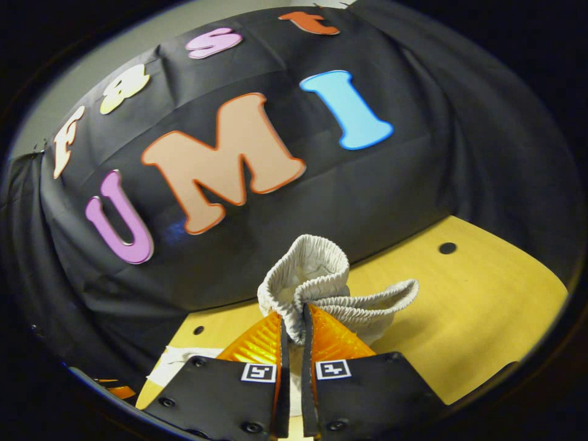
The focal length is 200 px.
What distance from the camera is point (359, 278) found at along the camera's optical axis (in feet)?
1.639

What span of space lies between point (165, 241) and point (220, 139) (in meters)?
0.362

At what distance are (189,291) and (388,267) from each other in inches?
25.03

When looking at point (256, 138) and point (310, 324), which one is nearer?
point (310, 324)

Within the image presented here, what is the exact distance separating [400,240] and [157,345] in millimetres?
1168

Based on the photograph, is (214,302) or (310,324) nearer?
(310,324)

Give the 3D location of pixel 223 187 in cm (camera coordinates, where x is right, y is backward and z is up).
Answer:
(-17.0, -45.0, 9.3)

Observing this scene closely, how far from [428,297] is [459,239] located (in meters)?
0.227

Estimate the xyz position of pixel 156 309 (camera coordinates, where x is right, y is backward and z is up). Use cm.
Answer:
(-57.1, -58.5, -41.5)

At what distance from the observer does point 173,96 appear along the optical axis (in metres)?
0.364

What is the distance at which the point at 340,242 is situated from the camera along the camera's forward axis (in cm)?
52.7

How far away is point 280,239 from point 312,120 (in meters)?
0.356

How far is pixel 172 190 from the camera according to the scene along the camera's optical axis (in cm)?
43.9

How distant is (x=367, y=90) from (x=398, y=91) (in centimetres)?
10.4

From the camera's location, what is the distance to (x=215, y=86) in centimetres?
36.5

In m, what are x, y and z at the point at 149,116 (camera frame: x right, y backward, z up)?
(-0.419, -0.371, 0.350)

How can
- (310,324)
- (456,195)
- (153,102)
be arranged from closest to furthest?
(310,324) < (153,102) < (456,195)

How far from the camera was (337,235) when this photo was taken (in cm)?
51.8

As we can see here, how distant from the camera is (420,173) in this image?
467 millimetres

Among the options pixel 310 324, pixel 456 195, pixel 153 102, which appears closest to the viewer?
pixel 310 324

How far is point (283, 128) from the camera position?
0.421 meters

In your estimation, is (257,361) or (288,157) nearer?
(257,361)

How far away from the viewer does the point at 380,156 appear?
45.3 cm
